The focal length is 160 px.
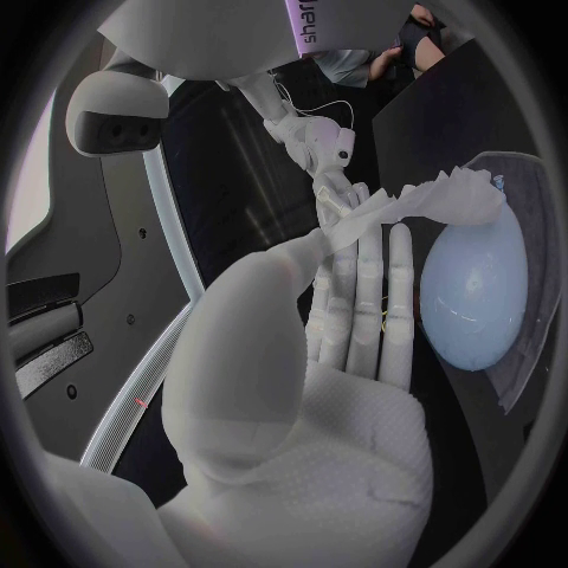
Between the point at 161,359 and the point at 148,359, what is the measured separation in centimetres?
10.2

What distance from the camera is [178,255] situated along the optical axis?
119.1 centimetres

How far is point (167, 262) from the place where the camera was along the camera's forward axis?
3.556 feet

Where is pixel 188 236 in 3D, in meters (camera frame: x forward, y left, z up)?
(1.319, 0.913, 0.363)

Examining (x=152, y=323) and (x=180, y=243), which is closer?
(x=152, y=323)

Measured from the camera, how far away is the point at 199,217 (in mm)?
1244

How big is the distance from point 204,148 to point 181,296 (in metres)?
0.992

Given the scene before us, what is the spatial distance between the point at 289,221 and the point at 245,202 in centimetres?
36.1

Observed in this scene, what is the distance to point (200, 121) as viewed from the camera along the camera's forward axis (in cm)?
94.6

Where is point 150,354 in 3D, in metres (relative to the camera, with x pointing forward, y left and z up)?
(0.864, 0.961, -0.395)

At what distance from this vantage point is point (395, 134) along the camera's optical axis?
363 millimetres

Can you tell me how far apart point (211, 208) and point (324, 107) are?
1083 mm

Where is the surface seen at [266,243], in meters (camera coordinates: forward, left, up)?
(1.268, 0.160, 0.266)

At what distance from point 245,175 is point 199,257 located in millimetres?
743

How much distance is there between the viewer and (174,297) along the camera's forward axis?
112.0 cm

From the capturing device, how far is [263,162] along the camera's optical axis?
1.038 metres

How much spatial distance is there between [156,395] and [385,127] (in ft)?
5.669

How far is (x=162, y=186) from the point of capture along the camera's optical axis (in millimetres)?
1071

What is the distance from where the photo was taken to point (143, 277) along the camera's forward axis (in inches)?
34.85

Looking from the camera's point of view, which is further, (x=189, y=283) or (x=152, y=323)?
(x=189, y=283)
